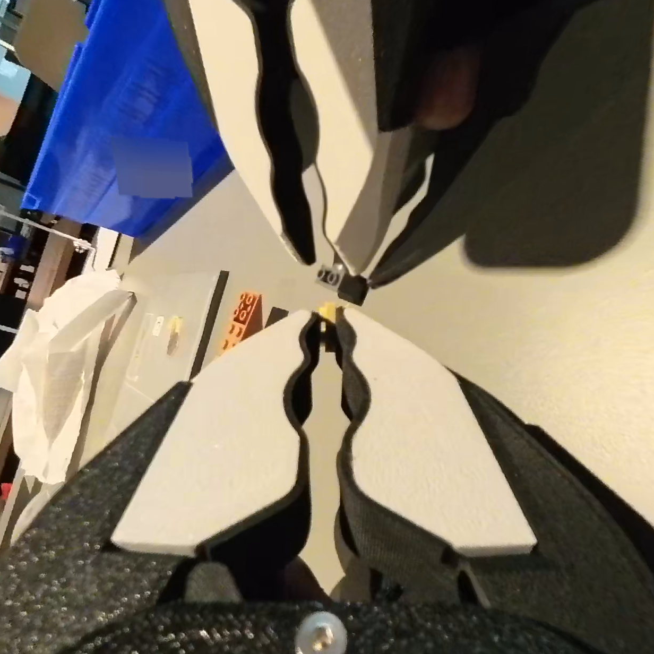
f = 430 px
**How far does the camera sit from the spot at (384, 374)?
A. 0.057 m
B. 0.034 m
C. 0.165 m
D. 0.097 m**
D. 0.097 m

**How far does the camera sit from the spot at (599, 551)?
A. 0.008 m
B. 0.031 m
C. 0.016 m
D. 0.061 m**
D. 0.061 m

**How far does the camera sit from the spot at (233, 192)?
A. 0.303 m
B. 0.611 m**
A. 0.303 m

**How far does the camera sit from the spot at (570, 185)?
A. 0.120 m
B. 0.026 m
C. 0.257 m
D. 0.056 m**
A. 0.120 m

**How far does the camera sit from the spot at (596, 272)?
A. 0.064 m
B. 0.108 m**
B. 0.108 m

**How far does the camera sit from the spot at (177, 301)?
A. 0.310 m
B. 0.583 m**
A. 0.310 m

